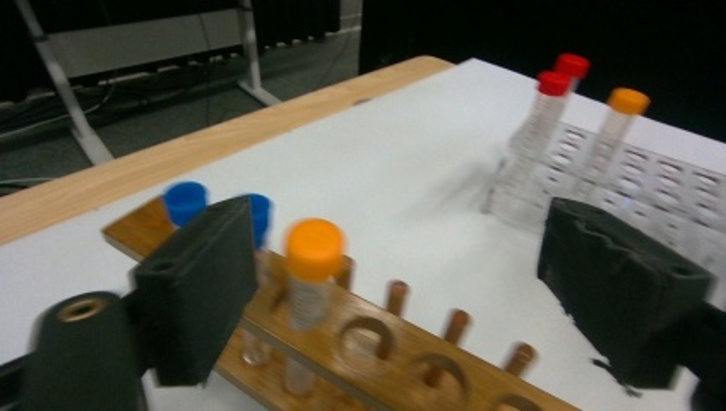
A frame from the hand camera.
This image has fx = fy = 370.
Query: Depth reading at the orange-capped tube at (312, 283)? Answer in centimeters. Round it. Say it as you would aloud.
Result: Thirteen centimetres
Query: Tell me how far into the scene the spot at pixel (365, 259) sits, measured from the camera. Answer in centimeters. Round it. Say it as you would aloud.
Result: Twenty-nine centimetres
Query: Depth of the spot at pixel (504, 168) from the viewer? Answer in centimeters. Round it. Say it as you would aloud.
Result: Thirty centimetres
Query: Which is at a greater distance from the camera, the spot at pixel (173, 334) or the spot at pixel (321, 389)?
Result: The spot at pixel (321, 389)
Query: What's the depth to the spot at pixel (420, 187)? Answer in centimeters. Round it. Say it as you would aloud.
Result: Thirty-six centimetres
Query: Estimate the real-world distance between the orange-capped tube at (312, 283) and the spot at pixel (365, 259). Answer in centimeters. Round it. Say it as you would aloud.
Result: Sixteen centimetres
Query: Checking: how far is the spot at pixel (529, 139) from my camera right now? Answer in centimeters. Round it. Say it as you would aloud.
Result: Twenty-nine centimetres
